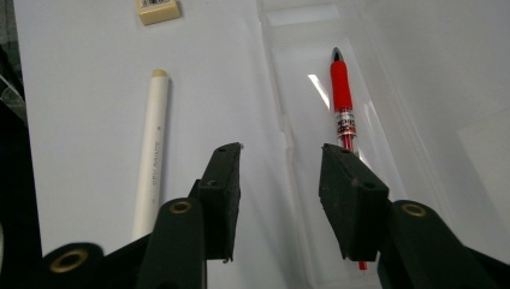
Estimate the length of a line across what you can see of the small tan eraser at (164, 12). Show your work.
Real size ≈ 3.4 cm
Edge pixels: (137, 12), (181, 12)
Apparent size = 181 − 137 = 44 px
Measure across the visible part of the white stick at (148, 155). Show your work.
Real size ≈ 1.4 cm
Edge pixels: (140, 154), (163, 157)
Apparent size = √((163 − 140)² + (157 − 154)²) = 23 px
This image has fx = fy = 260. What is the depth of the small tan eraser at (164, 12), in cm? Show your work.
Distance = focal length × real size / apparent size = 260 × 3.4 / 44 = 20.1 cm
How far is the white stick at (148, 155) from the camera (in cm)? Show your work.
Distance = focal length × real size / apparent size = 260 × 1.4 / 23 = 15.8 cm
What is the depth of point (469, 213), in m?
0.149
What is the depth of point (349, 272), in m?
0.141
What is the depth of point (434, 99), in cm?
18.0
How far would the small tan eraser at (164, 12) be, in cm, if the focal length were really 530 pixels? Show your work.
Distance = focal length × real size / apparent size = 530 × 3.4 / 44 = 41.0 cm
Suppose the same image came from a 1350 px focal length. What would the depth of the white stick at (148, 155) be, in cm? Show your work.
Distance = focal length × real size / apparent size = 1350 × 1.4 / 23 = 82.2 cm
